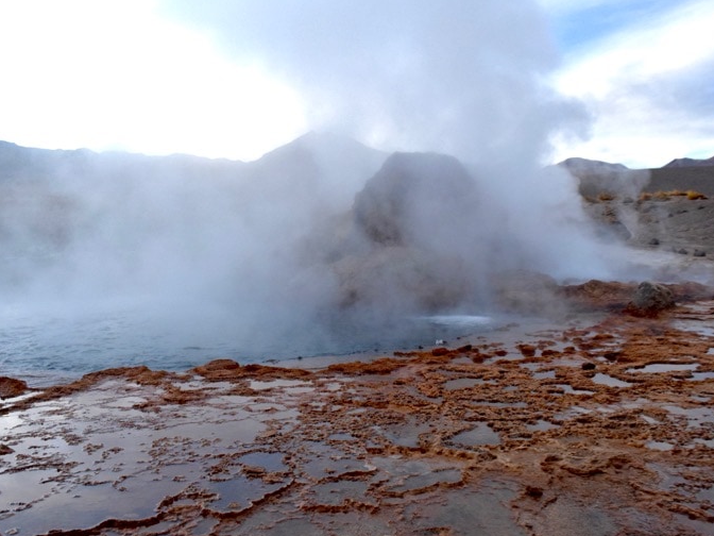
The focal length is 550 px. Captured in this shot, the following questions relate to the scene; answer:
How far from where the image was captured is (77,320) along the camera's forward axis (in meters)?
9.75

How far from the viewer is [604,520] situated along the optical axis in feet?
10.1

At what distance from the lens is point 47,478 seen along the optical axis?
3.71 metres

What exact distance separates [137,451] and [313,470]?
4.57 ft

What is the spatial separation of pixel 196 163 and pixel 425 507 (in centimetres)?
1694

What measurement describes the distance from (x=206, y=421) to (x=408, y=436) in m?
1.76

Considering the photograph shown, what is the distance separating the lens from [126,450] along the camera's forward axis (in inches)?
164

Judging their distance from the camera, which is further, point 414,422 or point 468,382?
point 468,382

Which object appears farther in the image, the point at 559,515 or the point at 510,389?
the point at 510,389

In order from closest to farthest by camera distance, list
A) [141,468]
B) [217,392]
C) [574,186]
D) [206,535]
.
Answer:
[206,535], [141,468], [217,392], [574,186]

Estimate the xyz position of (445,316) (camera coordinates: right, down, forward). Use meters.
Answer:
(1.59, 0.86, 9.92)

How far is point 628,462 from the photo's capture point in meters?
3.74

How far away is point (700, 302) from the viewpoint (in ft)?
31.8

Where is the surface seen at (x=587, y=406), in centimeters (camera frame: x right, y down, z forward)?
(202, 122, 488)

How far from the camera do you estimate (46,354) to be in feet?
24.3

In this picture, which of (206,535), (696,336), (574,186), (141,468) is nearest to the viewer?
(206,535)

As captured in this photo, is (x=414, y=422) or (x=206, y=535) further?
(x=414, y=422)

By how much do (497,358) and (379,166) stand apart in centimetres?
836

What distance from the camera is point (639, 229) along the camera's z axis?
19.7 metres

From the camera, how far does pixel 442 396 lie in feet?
17.6

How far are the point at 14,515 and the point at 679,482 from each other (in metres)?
4.00

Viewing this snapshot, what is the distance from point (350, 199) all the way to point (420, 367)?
748cm

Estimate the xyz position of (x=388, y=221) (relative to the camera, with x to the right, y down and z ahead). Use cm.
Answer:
(65, -96, 1152)
